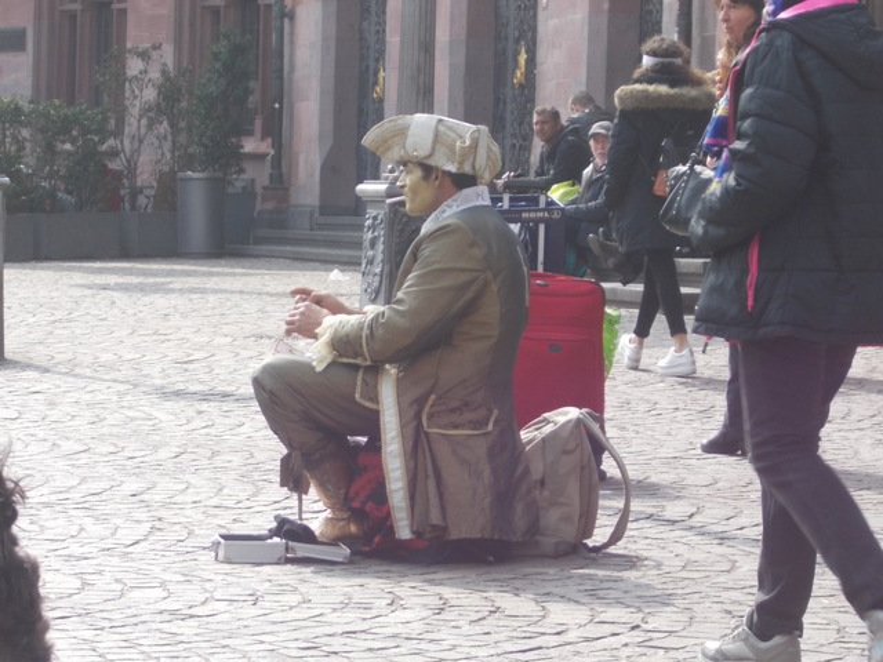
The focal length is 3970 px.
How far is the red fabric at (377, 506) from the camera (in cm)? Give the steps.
Endpoints: (359, 446), (413, 553)
Actual size ~ 38.1 cm
Size in pixels = sqrt((413 - 359)**2 + (553 - 446)**2) = 120 px
Depth = focal length * actual size / size in pixels = 3970 * 38.1 / 120 = 1260.5 cm
